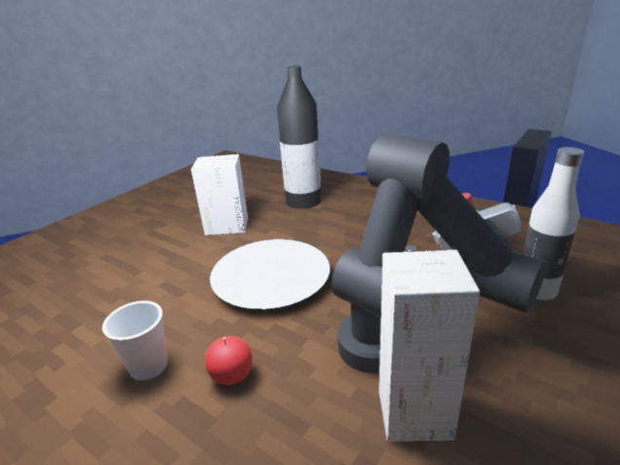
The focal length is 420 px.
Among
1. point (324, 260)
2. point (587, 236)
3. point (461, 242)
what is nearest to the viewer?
point (461, 242)

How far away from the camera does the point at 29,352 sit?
2.077 feet

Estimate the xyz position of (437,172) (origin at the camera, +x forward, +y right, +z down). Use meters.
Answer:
(0.510, 0.151, -0.071)

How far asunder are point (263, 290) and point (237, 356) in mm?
202

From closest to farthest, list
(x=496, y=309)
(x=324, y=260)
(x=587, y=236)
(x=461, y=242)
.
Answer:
(x=461, y=242) < (x=496, y=309) < (x=324, y=260) < (x=587, y=236)

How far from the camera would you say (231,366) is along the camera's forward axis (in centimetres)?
53.0

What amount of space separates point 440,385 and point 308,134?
628mm

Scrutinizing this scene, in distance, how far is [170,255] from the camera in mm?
856

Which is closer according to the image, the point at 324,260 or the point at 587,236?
the point at 324,260

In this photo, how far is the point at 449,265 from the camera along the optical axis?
41.0 cm

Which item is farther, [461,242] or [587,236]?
[587,236]

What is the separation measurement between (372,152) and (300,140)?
42.7cm

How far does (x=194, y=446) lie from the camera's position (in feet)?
1.591

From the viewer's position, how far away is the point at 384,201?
0.515m

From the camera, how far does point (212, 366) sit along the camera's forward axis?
1.748 feet

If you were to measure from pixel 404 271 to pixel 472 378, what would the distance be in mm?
238

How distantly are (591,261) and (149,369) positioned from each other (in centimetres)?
74.4

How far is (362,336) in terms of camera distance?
559 millimetres

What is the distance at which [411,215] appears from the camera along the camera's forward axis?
51.6cm

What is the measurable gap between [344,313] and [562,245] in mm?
332

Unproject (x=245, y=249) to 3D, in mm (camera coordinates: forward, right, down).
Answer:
(820, -125, 33)

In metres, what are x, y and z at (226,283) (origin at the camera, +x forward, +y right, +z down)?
(0.740, -0.147, 0.089)
